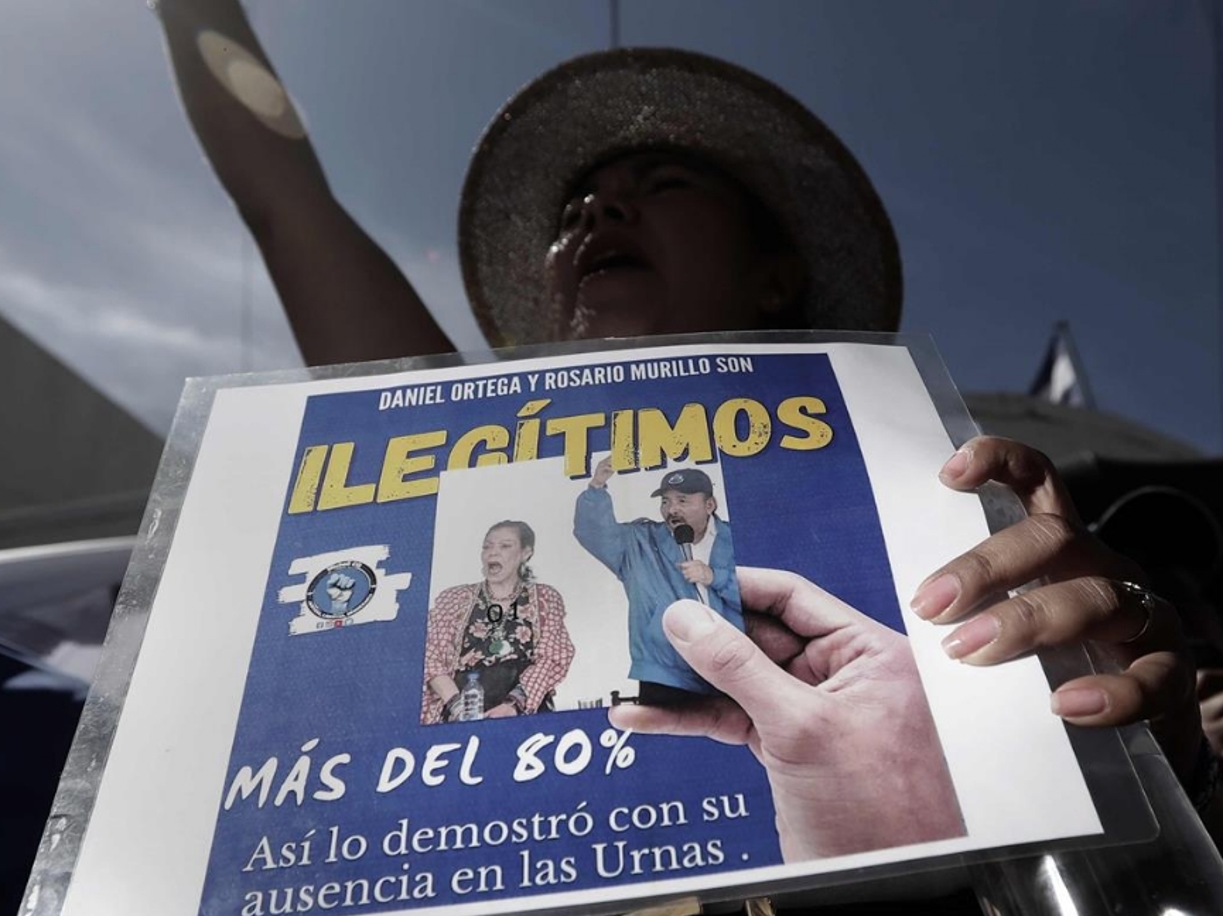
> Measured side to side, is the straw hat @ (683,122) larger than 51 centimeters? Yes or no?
No.
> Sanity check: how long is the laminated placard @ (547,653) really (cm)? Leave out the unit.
29.5
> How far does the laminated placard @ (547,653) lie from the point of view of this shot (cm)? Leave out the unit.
34.7
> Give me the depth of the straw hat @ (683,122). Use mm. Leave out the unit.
748
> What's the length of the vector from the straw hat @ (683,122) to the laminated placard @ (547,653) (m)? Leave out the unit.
0.501
